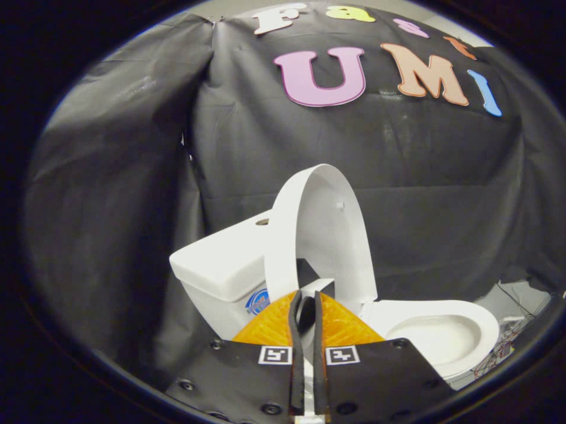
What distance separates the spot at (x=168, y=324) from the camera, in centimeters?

34.8 cm.

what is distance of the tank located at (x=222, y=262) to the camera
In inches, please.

7.5 in.

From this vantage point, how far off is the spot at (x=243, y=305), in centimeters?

18.0 cm.

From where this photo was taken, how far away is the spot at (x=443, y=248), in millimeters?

547 mm.

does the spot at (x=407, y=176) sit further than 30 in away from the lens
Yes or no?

No.

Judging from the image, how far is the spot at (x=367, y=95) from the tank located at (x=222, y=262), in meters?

0.648 m.

